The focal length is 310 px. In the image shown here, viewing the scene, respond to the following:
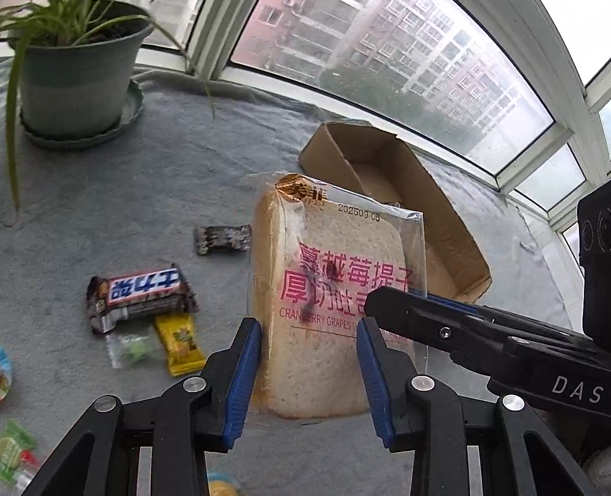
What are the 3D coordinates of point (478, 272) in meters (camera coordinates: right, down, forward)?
(0.234, 0.033, 0.371)

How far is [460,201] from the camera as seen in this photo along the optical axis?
0.59 meters

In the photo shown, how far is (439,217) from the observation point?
0.41 meters

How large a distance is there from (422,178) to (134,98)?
403mm

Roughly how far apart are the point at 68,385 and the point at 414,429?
7.97 inches

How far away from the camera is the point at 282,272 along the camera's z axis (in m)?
0.13

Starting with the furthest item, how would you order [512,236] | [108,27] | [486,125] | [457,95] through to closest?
[512,236] → [486,125] → [457,95] → [108,27]

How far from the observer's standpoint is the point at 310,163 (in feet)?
1.17

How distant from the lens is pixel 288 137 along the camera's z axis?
401 mm

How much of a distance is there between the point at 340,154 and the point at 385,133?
5.81 inches

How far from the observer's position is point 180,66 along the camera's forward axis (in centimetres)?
35.7

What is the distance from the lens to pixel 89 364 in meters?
0.16

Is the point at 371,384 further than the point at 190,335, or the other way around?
the point at 190,335

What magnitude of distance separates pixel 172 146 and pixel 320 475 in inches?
13.22

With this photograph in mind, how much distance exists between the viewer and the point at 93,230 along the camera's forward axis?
0.21 meters

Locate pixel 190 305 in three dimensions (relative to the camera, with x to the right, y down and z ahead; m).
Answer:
(-0.083, 0.042, 0.211)

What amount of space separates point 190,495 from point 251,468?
169mm

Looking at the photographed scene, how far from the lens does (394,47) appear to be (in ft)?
1.41

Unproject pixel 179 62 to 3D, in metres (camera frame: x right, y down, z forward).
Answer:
(-0.182, -0.267, 0.358)

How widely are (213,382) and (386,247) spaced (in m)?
0.11

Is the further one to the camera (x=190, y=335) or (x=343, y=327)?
(x=190, y=335)

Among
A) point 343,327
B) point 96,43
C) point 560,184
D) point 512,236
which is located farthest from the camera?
point 560,184
